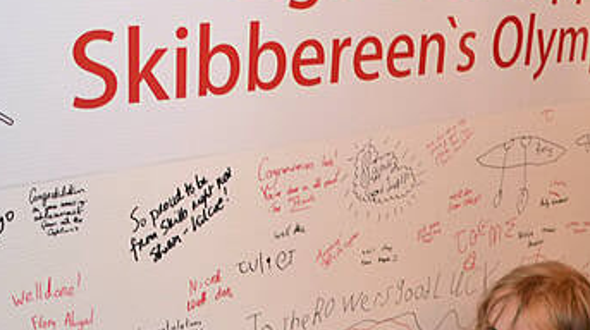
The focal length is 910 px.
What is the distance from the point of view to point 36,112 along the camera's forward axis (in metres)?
1.17

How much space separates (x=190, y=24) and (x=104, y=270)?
37 cm

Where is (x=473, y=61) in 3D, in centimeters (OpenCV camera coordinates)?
(34, -19, 172)

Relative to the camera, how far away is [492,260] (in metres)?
1.87

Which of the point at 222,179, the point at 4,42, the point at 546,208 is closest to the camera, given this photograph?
the point at 4,42

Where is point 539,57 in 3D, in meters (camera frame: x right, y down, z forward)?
(0.50, -0.22, 1.86)

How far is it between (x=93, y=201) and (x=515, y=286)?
2.54 feet

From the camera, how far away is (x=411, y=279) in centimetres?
171

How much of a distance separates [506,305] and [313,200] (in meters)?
0.40

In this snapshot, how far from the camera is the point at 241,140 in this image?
139 centimetres

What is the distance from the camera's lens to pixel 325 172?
152cm

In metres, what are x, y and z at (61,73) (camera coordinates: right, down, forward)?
(-0.30, -0.12, 1.18)

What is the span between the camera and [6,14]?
44.0 inches

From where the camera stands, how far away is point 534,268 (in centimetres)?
166

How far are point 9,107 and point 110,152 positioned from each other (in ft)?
0.51

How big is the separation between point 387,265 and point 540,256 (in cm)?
49

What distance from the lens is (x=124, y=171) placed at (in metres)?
1.27

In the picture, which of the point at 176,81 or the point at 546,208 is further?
the point at 546,208

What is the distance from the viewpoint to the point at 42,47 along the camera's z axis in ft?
3.79

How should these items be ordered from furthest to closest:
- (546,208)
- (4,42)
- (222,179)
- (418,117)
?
(546,208), (418,117), (222,179), (4,42)

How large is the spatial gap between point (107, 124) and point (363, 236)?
1.83ft

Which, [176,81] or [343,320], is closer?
[176,81]
